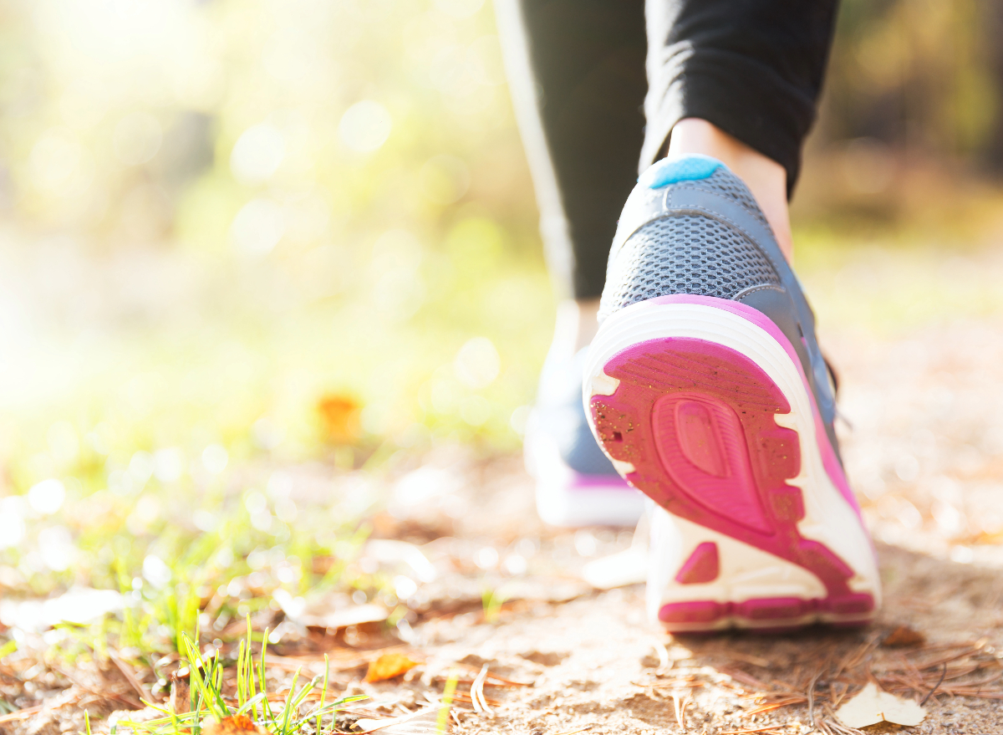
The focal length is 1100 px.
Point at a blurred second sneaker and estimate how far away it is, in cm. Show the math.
Location: (572, 455)
Edge pixels: (547, 354), (593, 525)
Span in the image = √((593 - 547)² + (525 - 354)²) = 177 px
True span ≈ 8.9 cm
Depth = focal length · true span / span in the image = 1100 · 8.9 / 177 = 55.3 cm
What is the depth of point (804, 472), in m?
0.368
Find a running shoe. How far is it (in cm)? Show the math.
Location: (724, 413)
Edge pixels: (660, 164), (781, 625)
Span in the image = √((781 - 660)² + (625 - 164)²) = 477 px
True span ≈ 15.7 cm
Depth = focal length · true span / span in the image = 1100 · 15.7 / 477 = 36.2 cm
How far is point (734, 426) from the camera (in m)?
0.356
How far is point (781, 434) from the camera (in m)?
0.355
